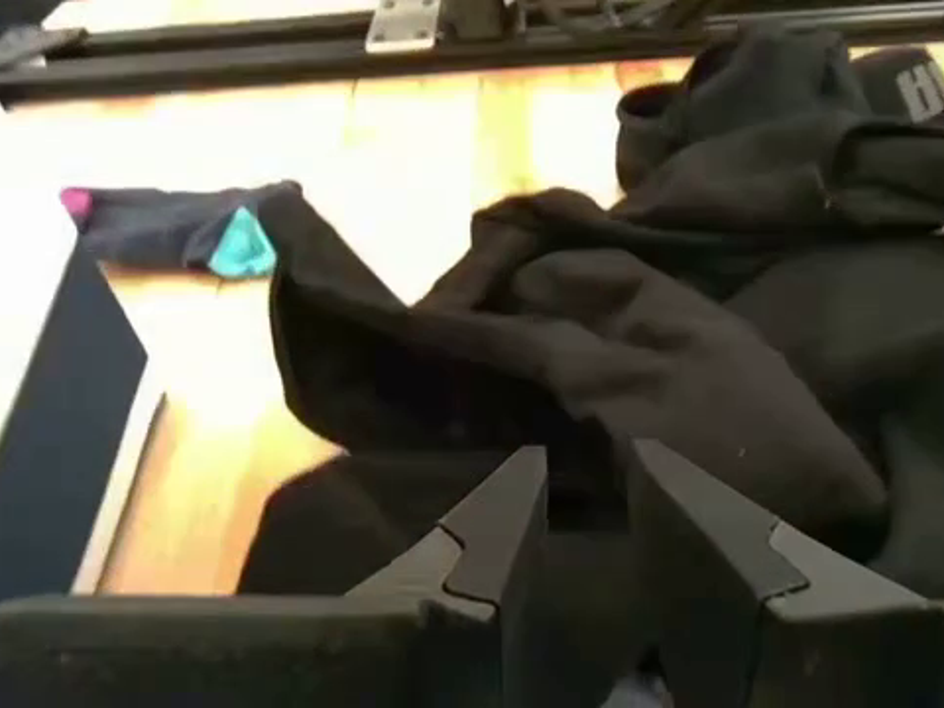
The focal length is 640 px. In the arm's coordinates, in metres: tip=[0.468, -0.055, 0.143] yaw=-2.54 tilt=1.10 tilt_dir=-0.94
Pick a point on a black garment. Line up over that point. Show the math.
Black garment: pixel (730, 335)
Spot straight below the gripper: (595, 550)
Error right in the picture ~ 0.039 m
Error up in the picture ~ 0.058 m
Picture right, in the arm's axes = (cos(yaw), sin(yaw)) = (cos(-2.54), sin(-2.54)) = (-0.824, -0.566)
Picture up, in the arm's axes = (-sin(yaw), cos(yaw)) = (0.566, -0.824)
Move = error right * picture right + error up * picture up = 0.039 * (-0.824, -0.566) + 0.058 * (0.566, -0.824) = (0.001, -0.070) m
Target = tip + move = (0.468, -0.055) + (0.001, -0.070) = (0.469, -0.125) m
Length of the move = sqrt(0.001**2 + (-0.070)**2) = 0.070 m
Lined up before the move (within 0.02 m)? 0.070 >= 0.02, so no
